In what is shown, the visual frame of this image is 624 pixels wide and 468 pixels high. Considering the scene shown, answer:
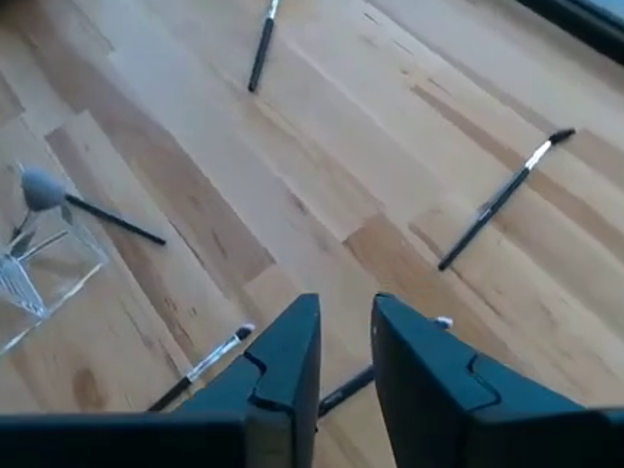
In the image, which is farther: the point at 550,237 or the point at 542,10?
the point at 542,10

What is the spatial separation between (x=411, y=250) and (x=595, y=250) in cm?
12.4

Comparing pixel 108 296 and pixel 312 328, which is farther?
pixel 108 296

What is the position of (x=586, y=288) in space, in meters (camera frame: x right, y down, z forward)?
(0.182, 0.036, 0.312)

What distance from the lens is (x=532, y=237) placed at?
331 mm

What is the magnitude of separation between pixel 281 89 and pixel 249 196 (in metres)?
0.107

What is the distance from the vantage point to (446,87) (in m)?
0.393

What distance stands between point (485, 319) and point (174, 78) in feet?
1.084

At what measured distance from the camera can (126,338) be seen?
0.327 m

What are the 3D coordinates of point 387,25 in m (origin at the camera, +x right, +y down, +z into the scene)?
(0.069, -0.190, 0.429)

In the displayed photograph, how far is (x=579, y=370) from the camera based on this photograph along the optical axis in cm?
29.2

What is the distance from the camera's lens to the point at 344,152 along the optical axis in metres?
0.374

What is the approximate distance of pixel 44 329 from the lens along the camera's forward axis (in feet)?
1.098

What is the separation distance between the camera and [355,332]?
31.4 centimetres

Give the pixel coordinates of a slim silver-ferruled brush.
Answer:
[214, 360]

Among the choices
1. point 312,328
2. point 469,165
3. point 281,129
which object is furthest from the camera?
point 281,129

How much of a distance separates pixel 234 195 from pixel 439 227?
0.512 feet

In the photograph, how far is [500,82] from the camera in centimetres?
39.0
